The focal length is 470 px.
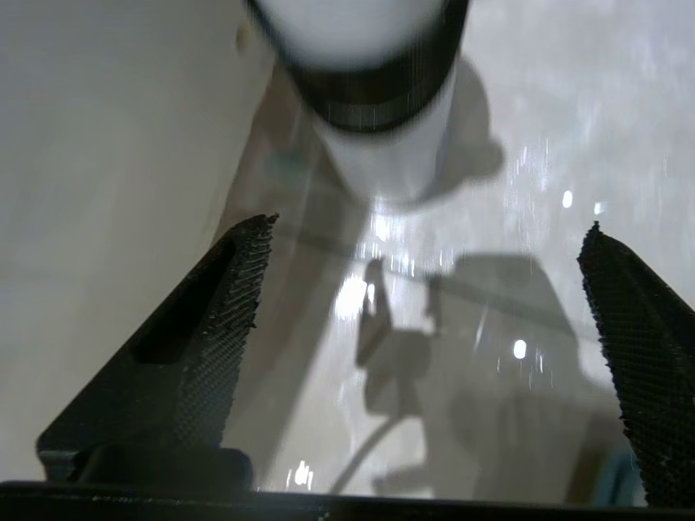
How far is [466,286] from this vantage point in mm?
276

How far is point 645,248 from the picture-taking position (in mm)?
263

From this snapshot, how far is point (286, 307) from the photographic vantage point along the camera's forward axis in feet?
0.953

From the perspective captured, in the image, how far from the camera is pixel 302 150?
298 mm

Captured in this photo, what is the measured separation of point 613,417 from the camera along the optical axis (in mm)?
258

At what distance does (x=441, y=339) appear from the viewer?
0.276m

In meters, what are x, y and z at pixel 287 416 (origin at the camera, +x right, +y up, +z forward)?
(-0.035, -0.094, 0.284)

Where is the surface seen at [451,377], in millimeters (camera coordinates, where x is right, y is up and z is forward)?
(62, -69, 273)

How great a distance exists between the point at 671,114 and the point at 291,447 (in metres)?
0.307

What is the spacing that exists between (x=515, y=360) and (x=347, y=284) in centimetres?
11.0

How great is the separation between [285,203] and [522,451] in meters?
0.206

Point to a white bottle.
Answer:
[379, 145]

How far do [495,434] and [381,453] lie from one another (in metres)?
0.068

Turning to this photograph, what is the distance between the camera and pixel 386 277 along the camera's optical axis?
0.284 metres

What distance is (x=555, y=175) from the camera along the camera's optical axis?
275 millimetres
